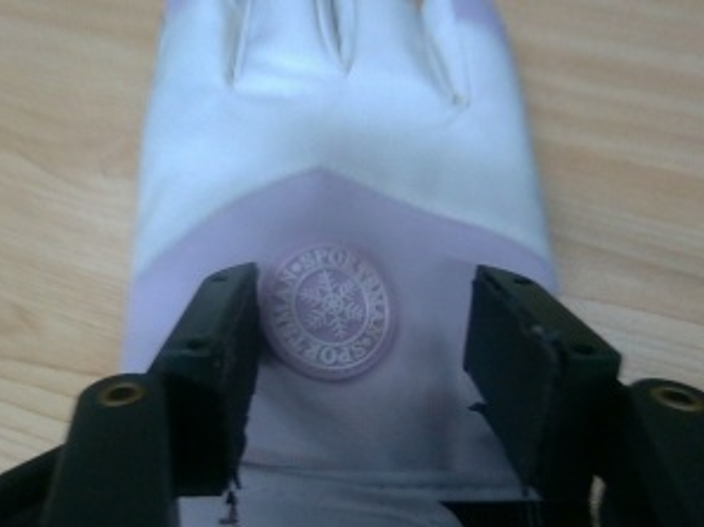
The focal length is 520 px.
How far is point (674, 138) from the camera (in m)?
0.158
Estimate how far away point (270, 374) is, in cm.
10.1
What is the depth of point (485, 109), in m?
0.123
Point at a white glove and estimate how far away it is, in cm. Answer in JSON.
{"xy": [341, 171], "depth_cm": 11.3}
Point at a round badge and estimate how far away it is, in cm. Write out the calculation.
Position in the image: (327, 298)
Edge pixels: (281, 266), (375, 360)
Size in pixels = √((375 − 281)² + (360 − 266)²) = 133 px
Actual size ≈ 2.6 cm
Distance = focal length × actual size / size in pixels = 520 × 2.6 / 133 = 10.2 cm
